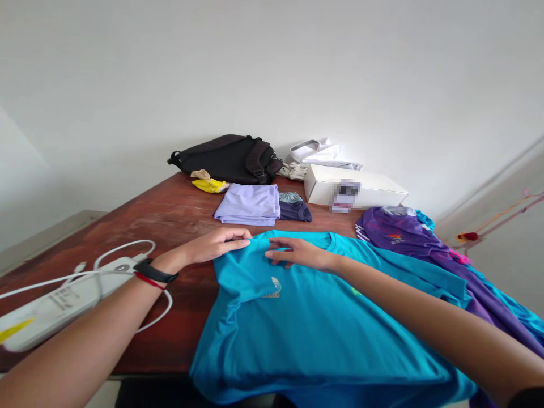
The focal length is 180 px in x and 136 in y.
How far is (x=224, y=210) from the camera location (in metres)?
0.519

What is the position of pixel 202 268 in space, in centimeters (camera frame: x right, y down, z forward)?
(-14.2, 17.5, 37.7)

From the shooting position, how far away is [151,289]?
266 mm

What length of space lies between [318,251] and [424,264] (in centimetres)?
27.2

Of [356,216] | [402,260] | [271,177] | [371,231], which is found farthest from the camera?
[271,177]

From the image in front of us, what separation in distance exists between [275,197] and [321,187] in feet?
0.543

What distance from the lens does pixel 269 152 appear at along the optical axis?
0.804m

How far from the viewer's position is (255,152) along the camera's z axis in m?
0.779

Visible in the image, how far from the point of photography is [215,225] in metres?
0.495

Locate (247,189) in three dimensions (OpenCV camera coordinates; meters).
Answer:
(-0.086, -0.068, 0.631)

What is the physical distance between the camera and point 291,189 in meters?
0.776

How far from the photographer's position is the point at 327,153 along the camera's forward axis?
2.846 ft

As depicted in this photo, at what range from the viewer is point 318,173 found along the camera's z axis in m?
0.638

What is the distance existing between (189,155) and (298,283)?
0.697 meters

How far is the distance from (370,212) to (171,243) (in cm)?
60.3

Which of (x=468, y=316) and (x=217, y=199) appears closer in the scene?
(x=468, y=316)

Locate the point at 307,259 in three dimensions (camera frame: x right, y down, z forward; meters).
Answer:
(0.065, 0.130, 0.310)

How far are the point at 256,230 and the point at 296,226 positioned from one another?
119mm

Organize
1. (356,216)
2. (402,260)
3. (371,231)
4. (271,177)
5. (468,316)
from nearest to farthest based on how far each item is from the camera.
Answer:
(468,316), (402,260), (371,231), (356,216), (271,177)

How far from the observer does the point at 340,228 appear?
0.525 m

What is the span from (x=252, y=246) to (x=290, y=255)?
0.083m

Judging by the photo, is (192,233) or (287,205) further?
(287,205)

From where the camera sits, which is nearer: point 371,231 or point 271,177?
point 371,231
